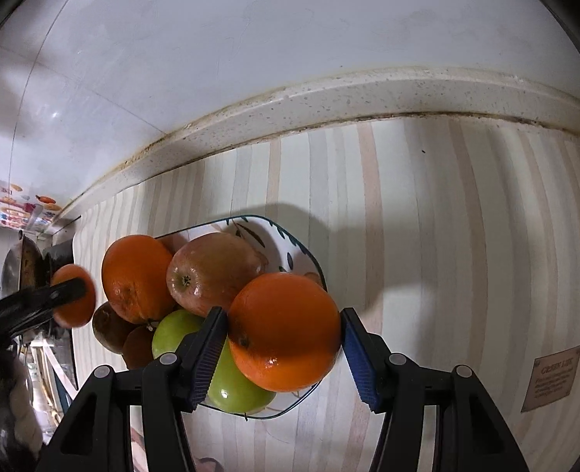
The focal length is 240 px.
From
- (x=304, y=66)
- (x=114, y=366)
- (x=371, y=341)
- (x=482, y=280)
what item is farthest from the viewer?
(x=114, y=366)

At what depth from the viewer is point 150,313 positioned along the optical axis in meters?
0.168

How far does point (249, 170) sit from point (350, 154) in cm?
9.7

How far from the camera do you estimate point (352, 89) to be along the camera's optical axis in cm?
15.9

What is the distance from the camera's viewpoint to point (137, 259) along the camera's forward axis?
0.551ft

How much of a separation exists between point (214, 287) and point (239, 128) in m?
0.156

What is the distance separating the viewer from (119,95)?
15.2 cm

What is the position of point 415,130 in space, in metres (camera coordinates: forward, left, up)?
(0.169, -0.107, 0.091)

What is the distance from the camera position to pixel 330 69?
15.2 centimetres

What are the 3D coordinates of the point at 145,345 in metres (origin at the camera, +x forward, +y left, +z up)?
(0.168, 0.129, -0.096)

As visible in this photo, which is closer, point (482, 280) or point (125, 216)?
point (482, 280)

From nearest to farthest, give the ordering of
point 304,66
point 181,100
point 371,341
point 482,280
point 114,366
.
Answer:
point 371,341, point 482,280, point 304,66, point 181,100, point 114,366

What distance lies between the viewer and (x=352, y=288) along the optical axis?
0.541 feet

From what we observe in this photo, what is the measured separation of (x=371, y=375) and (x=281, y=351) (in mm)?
38

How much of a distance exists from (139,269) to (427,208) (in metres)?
0.228

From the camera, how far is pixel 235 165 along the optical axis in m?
0.235

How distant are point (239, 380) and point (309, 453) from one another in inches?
4.42

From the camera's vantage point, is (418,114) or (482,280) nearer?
(482,280)

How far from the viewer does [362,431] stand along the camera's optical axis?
0.434 ft

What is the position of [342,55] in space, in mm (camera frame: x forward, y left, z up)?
(137, -40, 134)

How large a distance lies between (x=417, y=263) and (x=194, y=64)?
22.3 centimetres

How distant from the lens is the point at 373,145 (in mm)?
181

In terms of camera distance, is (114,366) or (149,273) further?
(114,366)
